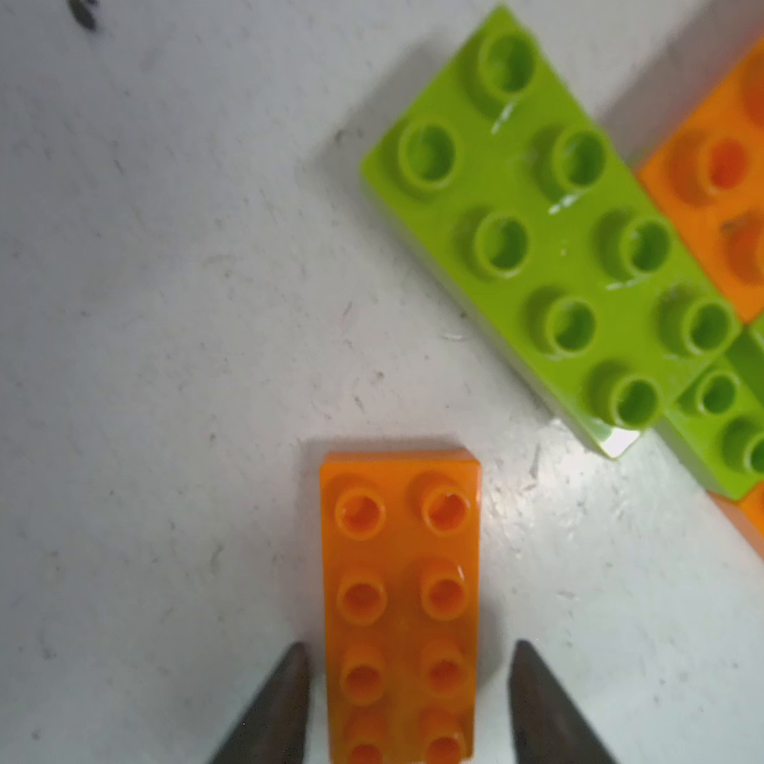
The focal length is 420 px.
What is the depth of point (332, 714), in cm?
8.6
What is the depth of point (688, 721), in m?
0.103
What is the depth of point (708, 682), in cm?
10.1
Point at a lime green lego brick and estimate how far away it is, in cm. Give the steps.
Pixel: (531, 221)
Edges: (429, 84), (672, 403)
Size in pixels = sqrt((672 - 429)^2 + (403 - 84)^2) = 401 px
True size ≈ 6.2 cm
Distance from the camera = focal length * true size / size in pixels = 420 * 6.2 / 401 = 6.5 cm
